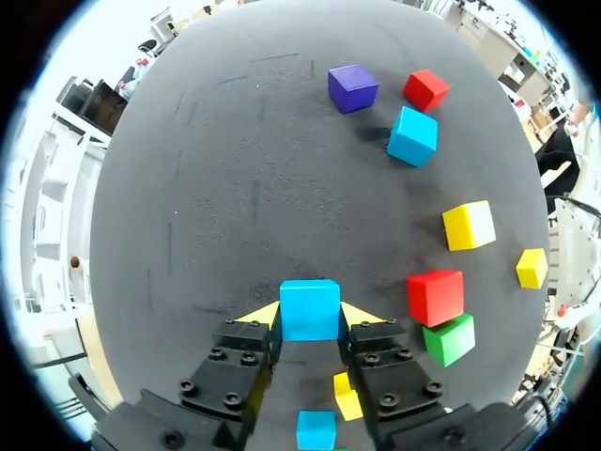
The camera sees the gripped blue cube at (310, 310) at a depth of 3.7 inches.
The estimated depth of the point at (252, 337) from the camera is 2.7 inches.
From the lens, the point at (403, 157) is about 5.3 inches away.
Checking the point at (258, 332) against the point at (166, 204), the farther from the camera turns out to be the point at (166, 204).
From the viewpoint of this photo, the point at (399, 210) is 5.4 inches away.
